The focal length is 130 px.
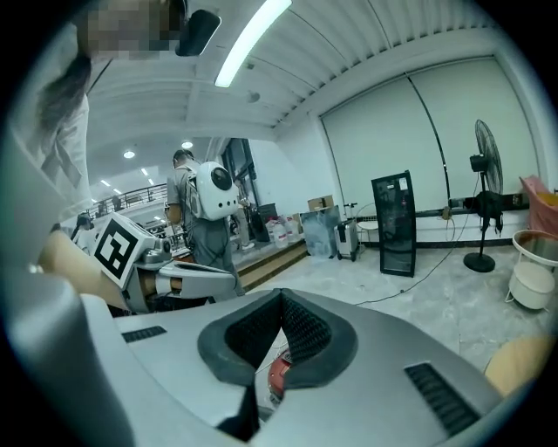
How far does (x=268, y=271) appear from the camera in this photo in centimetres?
190.2

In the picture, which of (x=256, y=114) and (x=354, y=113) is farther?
(x=256, y=114)

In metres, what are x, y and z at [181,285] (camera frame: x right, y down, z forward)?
(-0.116, 0.073, 0.123)

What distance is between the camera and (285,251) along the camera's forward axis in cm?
249.0

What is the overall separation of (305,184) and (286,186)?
58.7 centimetres

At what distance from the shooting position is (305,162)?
2.544 metres

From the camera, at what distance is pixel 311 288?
1398 mm

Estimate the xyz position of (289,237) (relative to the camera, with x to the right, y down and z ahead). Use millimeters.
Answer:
(177, 309, 2779)

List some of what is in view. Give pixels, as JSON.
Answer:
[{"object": "red vacuum cleaner", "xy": [276, 373]}, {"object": "white backpack", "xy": [209, 196]}]

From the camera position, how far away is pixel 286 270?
1995 mm

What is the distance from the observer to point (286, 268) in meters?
2.053

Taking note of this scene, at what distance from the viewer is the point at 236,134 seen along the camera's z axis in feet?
7.796

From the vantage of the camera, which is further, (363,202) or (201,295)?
(363,202)

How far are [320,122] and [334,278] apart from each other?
2.731 metres

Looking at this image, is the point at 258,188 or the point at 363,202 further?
the point at 258,188

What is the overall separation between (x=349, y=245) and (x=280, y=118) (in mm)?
2901

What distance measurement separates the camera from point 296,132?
246.8 centimetres

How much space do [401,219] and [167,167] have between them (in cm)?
821.7
